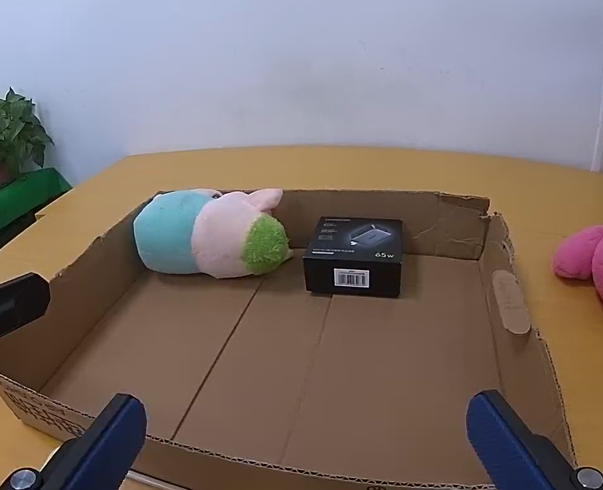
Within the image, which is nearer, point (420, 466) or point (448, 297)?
point (420, 466)

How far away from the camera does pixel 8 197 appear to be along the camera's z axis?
3.199ft

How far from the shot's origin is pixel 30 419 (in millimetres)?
261

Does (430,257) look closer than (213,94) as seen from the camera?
Yes

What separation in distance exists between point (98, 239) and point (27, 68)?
3.578 feet

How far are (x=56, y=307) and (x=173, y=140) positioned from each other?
775mm

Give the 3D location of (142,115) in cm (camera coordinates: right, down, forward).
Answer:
(-44.0, -36.9, 99.6)

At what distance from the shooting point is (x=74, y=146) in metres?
1.095

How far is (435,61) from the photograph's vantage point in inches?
30.32

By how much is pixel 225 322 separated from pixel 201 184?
45.2cm

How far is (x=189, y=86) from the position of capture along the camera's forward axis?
3.043 feet

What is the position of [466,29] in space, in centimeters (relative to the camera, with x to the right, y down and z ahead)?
(35.2, -48.0, 71.3)

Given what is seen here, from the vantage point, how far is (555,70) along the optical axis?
693 mm

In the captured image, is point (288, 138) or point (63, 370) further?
point (288, 138)

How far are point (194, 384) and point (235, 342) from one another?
60mm

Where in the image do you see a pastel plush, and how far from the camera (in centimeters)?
(209, 240), 40.8 centimeters

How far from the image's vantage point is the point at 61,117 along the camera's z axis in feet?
3.455

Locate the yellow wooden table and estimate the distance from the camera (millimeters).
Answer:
(368, 170), 758 millimeters

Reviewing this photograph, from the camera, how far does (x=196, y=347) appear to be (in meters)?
0.354

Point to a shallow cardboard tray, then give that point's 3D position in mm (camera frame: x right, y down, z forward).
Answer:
(514, 297), at (173, 39, 284)
